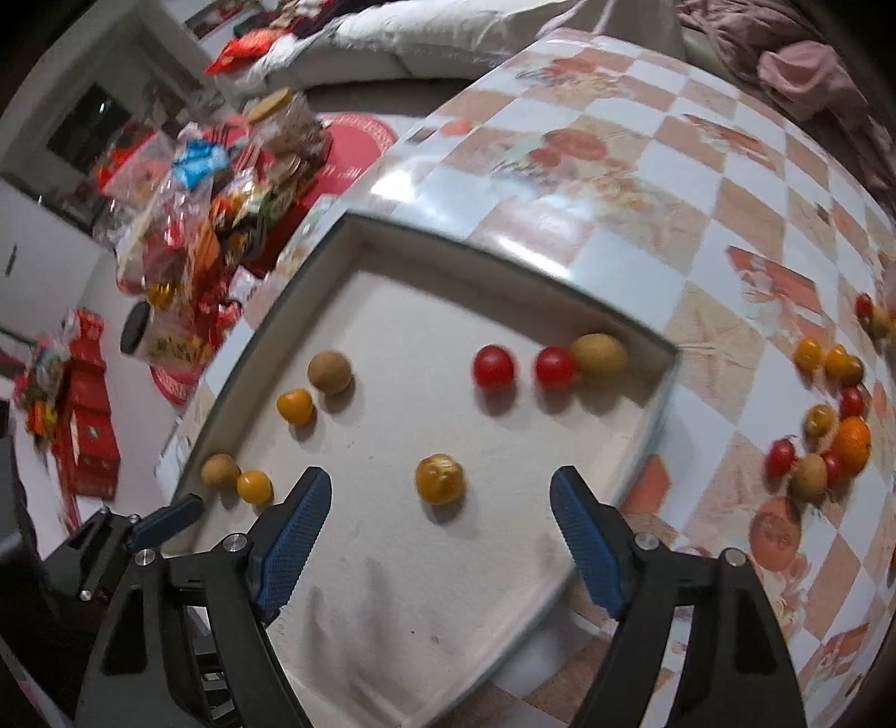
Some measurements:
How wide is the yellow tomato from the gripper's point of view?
0.9 inches

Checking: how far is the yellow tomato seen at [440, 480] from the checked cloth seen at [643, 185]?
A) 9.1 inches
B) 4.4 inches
A

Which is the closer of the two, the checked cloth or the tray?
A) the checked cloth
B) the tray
B

